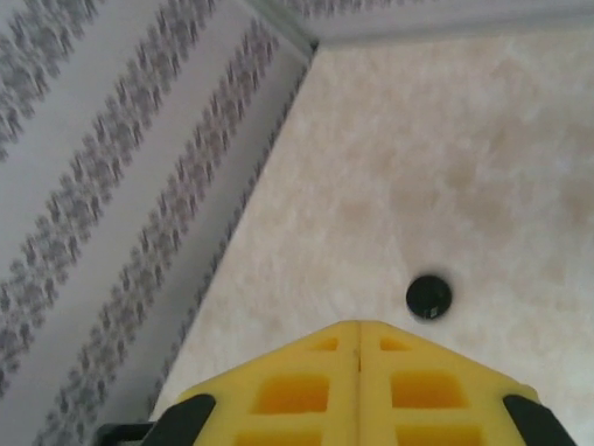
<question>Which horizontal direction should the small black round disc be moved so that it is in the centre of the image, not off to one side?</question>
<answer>left</answer>
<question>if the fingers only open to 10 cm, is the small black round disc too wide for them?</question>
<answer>Nope</answer>
